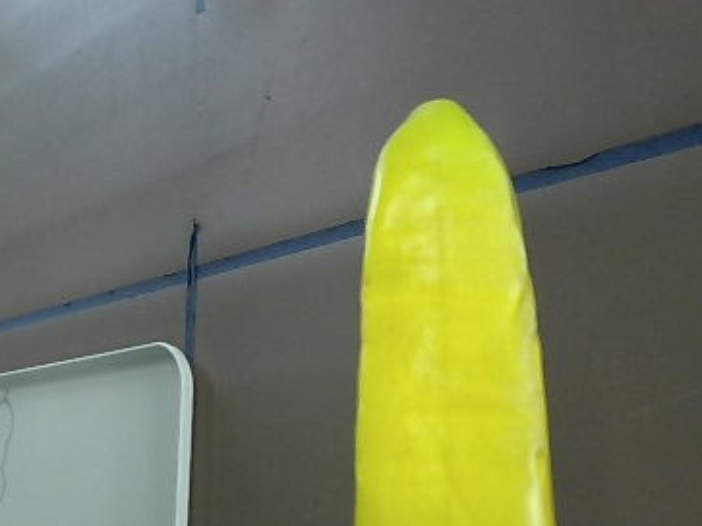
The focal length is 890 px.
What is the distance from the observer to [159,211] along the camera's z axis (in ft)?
2.230

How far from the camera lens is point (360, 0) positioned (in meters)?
0.570

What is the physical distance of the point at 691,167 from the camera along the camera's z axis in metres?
0.398

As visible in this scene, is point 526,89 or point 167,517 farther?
point 167,517

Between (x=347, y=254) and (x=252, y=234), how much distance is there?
0.298 ft

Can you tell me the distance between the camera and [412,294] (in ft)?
0.450

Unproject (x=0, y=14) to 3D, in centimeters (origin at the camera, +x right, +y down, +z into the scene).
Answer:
(-36.3, -25.8, 94.5)

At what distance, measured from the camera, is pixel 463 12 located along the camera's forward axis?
1.670ft

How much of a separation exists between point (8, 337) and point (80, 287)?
11.7 cm

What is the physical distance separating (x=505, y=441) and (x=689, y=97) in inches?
12.75

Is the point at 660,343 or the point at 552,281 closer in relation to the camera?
the point at 660,343

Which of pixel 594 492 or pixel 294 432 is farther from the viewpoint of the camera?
pixel 294 432

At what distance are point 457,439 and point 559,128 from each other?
1.139ft

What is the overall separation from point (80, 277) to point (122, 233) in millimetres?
64

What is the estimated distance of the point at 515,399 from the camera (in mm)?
130

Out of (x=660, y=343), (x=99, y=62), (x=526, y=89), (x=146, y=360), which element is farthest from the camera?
(x=99, y=62)

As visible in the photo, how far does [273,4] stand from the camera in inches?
24.84

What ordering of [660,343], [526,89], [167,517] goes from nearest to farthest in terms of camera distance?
[660,343] → [526,89] → [167,517]

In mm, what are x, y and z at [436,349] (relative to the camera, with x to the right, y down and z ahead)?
(13, 13, 133)

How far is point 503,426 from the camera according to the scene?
128 mm

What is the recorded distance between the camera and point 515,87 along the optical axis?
18.64 inches

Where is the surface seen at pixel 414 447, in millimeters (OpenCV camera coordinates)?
(9, 27, 129)

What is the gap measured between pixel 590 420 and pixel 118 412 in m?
0.382
